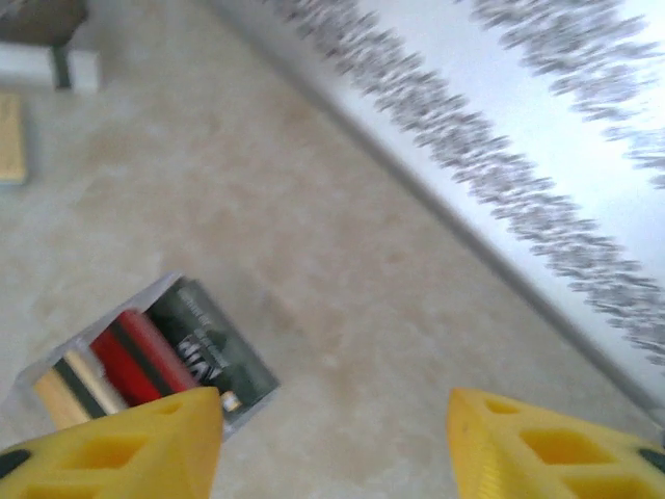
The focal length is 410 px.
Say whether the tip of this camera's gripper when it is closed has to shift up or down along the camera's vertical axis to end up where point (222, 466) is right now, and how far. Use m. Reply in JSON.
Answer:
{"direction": "down", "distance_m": 0.111}

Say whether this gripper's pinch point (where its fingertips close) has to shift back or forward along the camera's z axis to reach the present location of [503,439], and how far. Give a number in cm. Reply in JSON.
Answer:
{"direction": "back", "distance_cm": 2.6}

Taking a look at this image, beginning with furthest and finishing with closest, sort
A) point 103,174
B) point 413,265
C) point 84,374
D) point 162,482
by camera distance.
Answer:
point 413,265 → point 103,174 → point 84,374 → point 162,482

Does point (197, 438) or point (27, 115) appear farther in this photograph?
point (27, 115)

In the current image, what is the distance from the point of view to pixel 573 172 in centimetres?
38.0

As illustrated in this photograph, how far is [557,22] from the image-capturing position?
1.040 feet

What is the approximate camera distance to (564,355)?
17.98 inches

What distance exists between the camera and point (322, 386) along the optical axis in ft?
1.087

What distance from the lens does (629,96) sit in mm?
321

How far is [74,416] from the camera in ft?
0.766

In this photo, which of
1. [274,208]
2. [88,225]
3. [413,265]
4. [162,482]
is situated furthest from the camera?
[413,265]

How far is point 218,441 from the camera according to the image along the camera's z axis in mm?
93

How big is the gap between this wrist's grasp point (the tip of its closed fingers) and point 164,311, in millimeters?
194

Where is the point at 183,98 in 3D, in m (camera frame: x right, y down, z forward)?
(-0.146, -0.153, 0.398)

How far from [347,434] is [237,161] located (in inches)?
10.32

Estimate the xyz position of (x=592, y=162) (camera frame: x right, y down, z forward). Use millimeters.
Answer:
(235, -82, 365)

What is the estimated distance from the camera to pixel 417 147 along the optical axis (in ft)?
1.492

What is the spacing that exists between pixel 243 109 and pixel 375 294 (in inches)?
9.16

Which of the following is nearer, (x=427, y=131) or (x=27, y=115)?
(x=27, y=115)

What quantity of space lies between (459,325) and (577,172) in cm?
18.3

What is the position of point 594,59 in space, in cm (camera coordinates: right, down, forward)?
(20.7, -15.3, 31.9)

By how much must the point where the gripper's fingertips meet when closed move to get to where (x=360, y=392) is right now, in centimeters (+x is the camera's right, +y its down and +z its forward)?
(2.2, 8.0, 24.8)

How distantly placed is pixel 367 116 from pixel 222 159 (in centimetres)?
17.8

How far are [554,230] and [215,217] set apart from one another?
0.342m

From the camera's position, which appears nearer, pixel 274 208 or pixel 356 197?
pixel 274 208

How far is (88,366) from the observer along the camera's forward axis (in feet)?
0.764

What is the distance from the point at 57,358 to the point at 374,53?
380mm
